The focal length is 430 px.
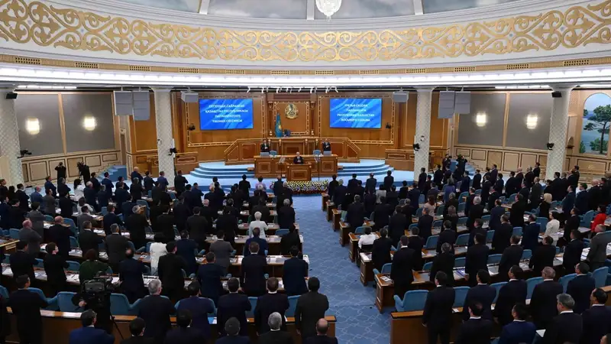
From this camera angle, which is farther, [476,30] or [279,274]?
[476,30]

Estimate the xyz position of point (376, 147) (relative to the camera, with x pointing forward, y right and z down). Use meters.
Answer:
(24.34, 4.04, -1.36)

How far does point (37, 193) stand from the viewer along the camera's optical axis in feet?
39.9

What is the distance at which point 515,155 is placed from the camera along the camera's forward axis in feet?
73.0

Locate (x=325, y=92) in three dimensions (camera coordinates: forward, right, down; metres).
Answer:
(24.17, 1.14, -4.44)

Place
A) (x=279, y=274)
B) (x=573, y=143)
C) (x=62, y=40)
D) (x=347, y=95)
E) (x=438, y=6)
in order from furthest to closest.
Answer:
1. (x=347, y=95)
2. (x=573, y=143)
3. (x=438, y=6)
4. (x=62, y=40)
5. (x=279, y=274)

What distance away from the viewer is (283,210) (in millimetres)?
10562

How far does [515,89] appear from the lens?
869 inches

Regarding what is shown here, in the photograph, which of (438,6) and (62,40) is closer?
(62,40)

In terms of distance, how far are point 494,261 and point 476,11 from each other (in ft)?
29.7

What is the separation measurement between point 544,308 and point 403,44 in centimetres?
1154

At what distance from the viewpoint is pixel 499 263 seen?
7617 millimetres

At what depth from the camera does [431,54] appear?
15164mm

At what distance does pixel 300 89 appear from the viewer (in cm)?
2328

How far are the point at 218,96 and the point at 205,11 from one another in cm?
748

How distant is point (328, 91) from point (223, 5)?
9.18 m

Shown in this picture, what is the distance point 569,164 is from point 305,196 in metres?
13.0

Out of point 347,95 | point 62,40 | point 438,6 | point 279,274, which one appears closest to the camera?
point 279,274

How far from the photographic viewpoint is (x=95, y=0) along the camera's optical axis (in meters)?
12.0

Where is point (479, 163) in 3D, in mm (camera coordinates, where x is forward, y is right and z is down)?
(23656, 9560, -441)

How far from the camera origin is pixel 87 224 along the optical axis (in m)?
8.01

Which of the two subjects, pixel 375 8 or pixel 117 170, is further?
pixel 117 170

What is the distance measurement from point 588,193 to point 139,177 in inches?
545
